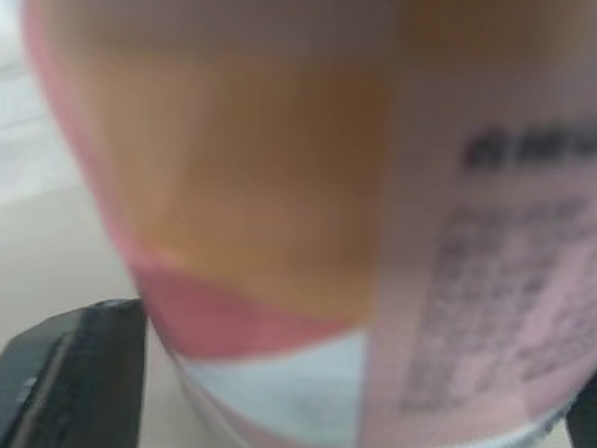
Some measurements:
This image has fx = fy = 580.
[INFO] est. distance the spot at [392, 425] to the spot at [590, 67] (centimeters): 4
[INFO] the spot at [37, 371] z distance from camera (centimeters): 6
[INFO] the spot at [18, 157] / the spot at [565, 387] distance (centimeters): 14
